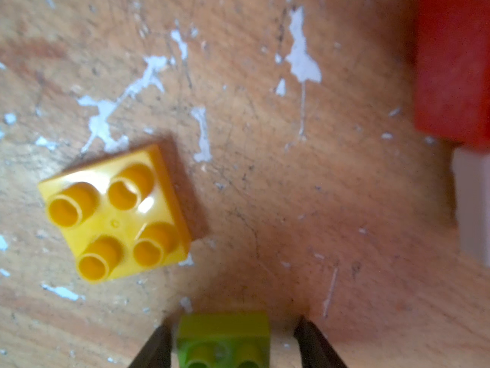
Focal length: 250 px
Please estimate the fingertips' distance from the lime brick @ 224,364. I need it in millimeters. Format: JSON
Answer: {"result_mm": 10}
